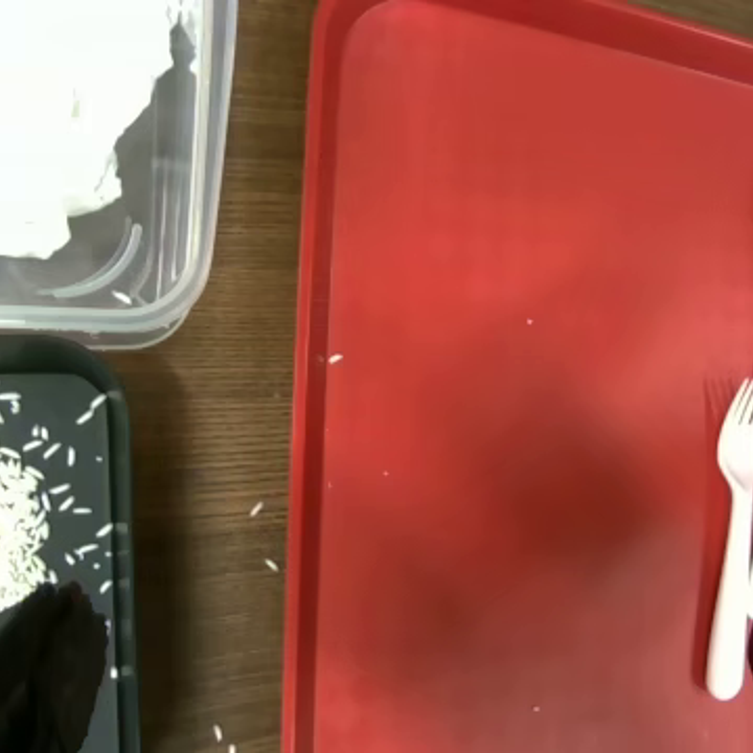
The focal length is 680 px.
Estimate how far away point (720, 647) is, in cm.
32.9
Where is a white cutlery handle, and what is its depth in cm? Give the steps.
Position in the image: (726, 655)
Endpoints: (722, 700), (743, 491)
Span in pixels = sqrt((743 - 722)**2 + (700 - 491)**2) = 210 px
True span ~ 10.2 cm
Distance = focal length * true span / span in pixels = 680 * 10.2 / 210 = 33.0 cm
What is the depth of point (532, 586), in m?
0.303
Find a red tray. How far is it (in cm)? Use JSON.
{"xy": [582, 231], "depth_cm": 31.5}
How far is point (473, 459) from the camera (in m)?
0.294
